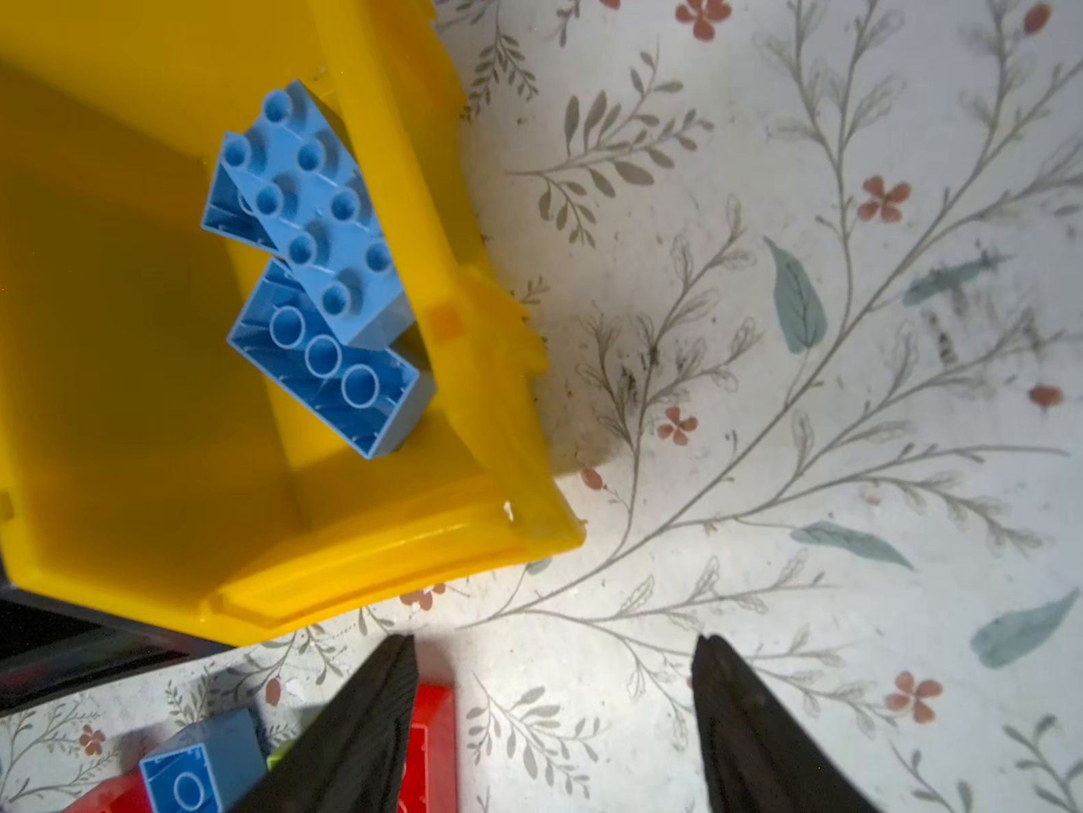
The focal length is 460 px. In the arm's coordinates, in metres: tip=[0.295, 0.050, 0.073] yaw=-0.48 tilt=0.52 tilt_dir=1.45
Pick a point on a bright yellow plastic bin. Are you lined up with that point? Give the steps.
Bright yellow plastic bin: pixel (102, 353)
Spot straight below the gripper: (599, 563)
Offset right in the image ≈ -0.132 m
Offset up in the image ≈ 0.063 m
Image right, in the arm's axes = (cos(yaw), sin(yaw)) = (cos(-0.48), sin(-0.48)) = (0.887, -0.462)
Image up, in the arm's axes = (-sin(yaw), cos(yaw)) = (0.462, 0.887)
Move = offset right × image right + offset up × image up = -0.132 × (0.887, -0.462) + 0.063 × (0.462, 0.887) = (-0.088, 0.117) m
Target = tip + move = (0.295, 0.050) + (-0.088, 0.117) = (0.207, 0.167) m
Length of the move = √((-0.088)² + 0.117²) = 0.146 m
Lined up (within 0.02 m)? 0.146 ≥ 0.02, so no
